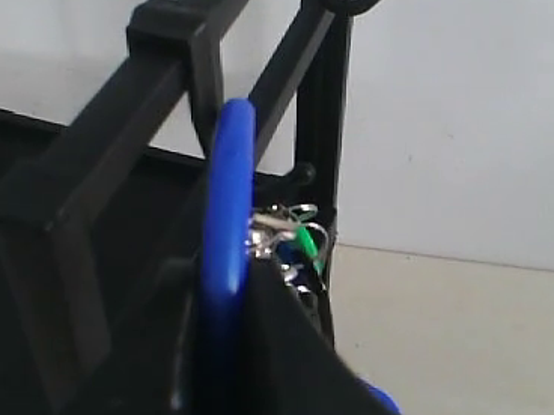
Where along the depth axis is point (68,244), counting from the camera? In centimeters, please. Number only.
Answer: 12.0
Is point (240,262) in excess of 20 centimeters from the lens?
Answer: no
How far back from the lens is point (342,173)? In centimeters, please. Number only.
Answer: 56.6
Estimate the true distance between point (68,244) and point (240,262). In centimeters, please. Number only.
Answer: 3.2
